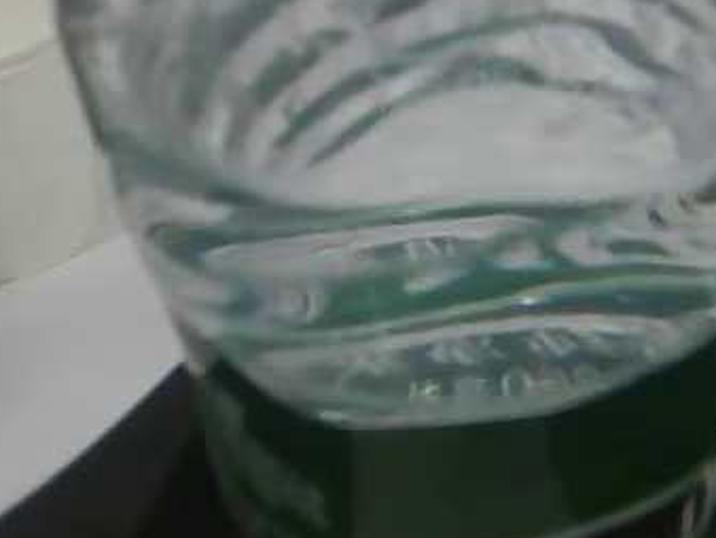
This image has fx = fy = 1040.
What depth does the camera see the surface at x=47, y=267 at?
37.0 centimetres
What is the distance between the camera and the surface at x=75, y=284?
36.2 centimetres
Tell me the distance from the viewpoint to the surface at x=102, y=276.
36.4 centimetres
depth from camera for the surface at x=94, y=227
38.2 centimetres
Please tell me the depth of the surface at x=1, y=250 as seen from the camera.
35.9 centimetres
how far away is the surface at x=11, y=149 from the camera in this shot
34.1 centimetres
